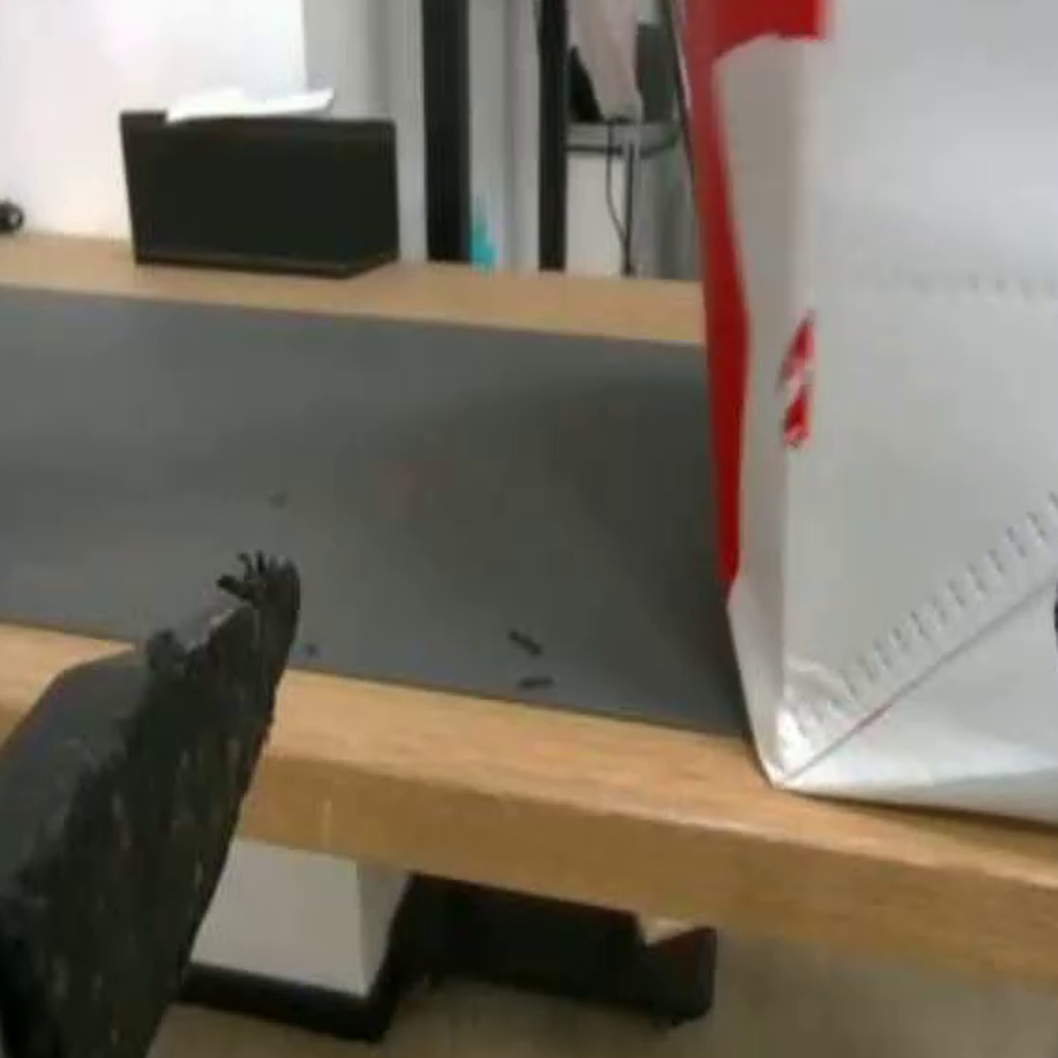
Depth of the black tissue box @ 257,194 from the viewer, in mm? 773 millimetres.
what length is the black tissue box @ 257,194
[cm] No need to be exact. 23 centimetres.
